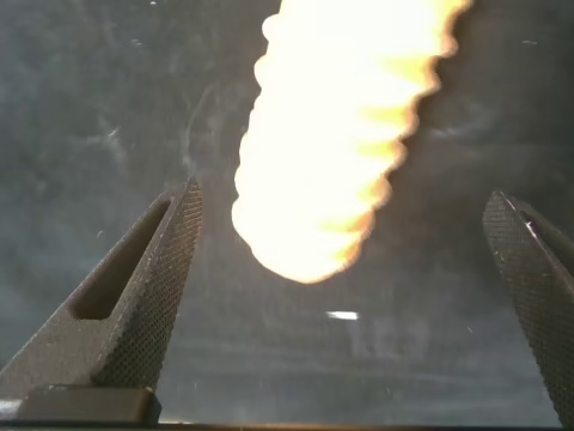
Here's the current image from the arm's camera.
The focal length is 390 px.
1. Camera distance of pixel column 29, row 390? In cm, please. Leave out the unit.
6.9
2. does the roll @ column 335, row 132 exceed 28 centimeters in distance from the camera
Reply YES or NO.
NO.
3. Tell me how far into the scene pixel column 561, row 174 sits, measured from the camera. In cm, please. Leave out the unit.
16.0
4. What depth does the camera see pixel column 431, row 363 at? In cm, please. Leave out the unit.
26.1
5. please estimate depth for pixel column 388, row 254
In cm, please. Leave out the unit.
20.9
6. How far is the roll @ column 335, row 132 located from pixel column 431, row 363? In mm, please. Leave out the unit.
197
